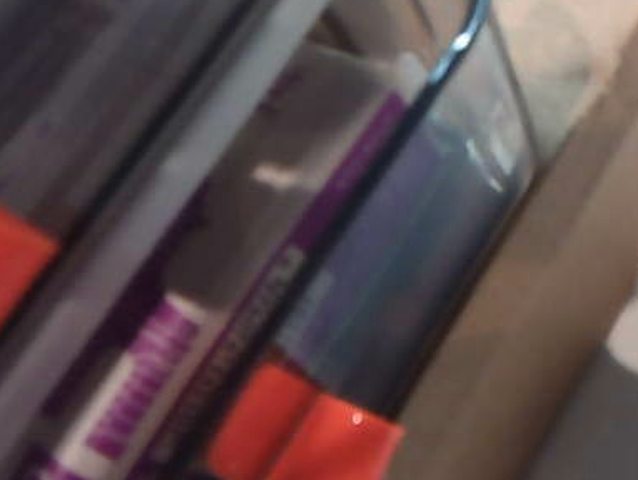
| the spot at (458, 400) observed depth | 13.9 centimeters |
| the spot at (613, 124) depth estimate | 13.9 centimeters |
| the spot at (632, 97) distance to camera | 14.0 centimeters |
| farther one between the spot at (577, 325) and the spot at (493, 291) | the spot at (577, 325) |
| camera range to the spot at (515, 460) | 18.0 centimeters |
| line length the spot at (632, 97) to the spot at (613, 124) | 0.7 centimeters |
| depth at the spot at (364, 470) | 8.6 centimeters |
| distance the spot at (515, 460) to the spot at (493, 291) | 6.6 centimeters |
